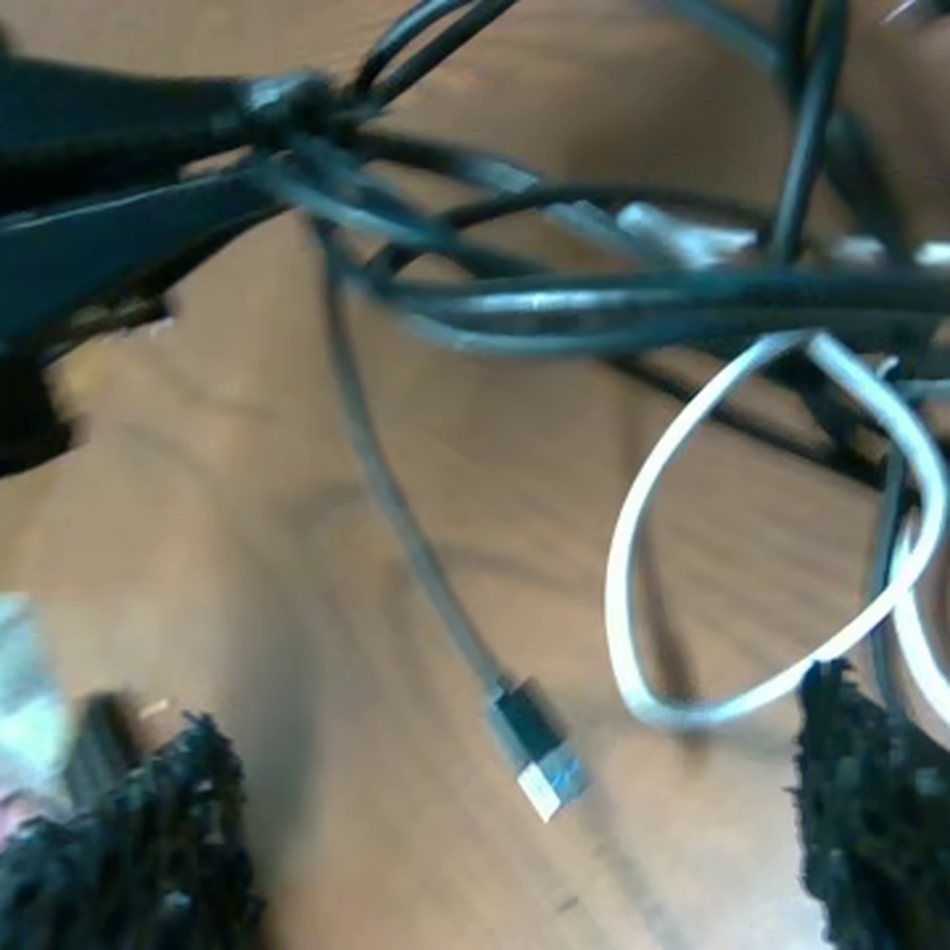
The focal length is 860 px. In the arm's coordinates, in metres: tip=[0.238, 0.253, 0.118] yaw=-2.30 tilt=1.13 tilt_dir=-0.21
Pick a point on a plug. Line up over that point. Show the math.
Plug: at (521, 716)
Going straight down, the gripper lands at: (941, 844)
Gap right in the picture ≈ -0.118 m
Gap up in the picture ≈ 0.042 m
Picture right, in the arm's axes = (cos(yaw), sin(yaw)) = (cos(-2.30), sin(-2.30)) = (-0.666, -0.746)
Picture up, in the arm's axes = (-sin(yaw), cos(yaw)) = (0.746, -0.666)
Move = gap right * picture right + gap up * picture up = -0.118 * (-0.666, -0.746) + 0.042 * (0.746, -0.666) = (0.110, 0.060) m
Target = tip + move = (0.238, 0.253) + (0.110, 0.060) = (0.348, 0.313) m
Distance to move = sqrt(0.110^2 + 0.060^2) = 0.125 m
Already lined up (within 0.02 m)? 0.125 >= 0.02, so no
